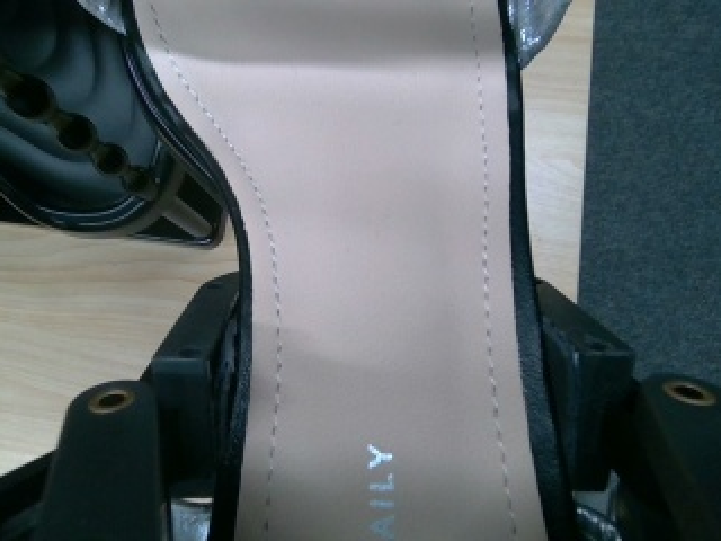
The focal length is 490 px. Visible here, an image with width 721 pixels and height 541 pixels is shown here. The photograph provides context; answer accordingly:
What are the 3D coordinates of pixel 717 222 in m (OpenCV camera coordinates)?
(0.742, -0.101, 1.061)

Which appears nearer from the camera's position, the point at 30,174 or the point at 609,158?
the point at 30,174

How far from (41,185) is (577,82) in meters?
0.383

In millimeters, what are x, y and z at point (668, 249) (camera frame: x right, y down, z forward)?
(638, -45, 1055)

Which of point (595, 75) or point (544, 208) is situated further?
point (595, 75)

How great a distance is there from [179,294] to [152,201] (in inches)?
4.48

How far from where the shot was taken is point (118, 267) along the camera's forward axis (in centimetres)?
37.1

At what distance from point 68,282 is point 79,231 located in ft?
0.412

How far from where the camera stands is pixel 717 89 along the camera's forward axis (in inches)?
43.66

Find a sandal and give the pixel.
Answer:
(384, 226)

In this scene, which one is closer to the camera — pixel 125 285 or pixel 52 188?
pixel 52 188

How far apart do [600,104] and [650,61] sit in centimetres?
15.2

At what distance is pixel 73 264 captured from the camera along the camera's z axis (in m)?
0.373

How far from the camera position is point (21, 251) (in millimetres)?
376

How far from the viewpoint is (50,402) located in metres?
0.357

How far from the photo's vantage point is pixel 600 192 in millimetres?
1077

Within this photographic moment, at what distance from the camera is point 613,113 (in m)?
1.105

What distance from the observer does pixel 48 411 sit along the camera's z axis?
35.6cm
